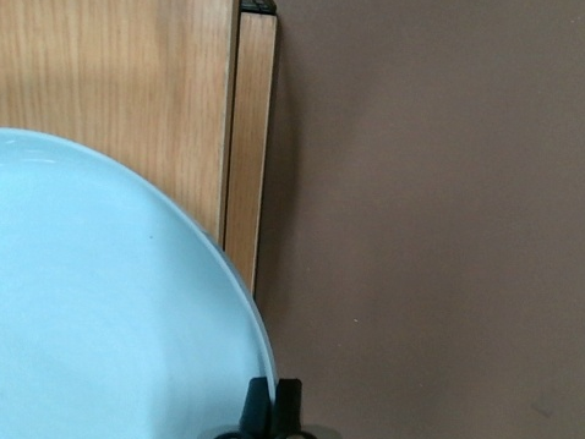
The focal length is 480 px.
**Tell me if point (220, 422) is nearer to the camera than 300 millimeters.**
yep

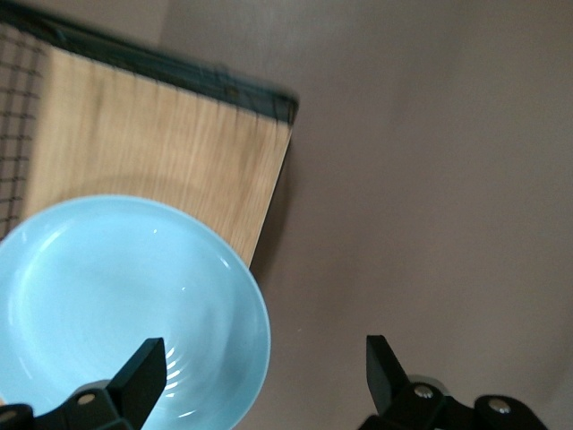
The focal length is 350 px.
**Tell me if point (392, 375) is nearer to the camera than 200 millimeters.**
yep

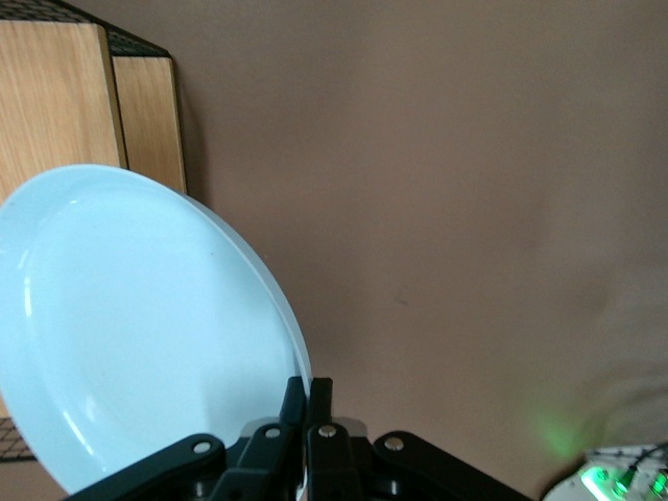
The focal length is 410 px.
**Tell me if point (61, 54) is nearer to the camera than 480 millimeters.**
yep

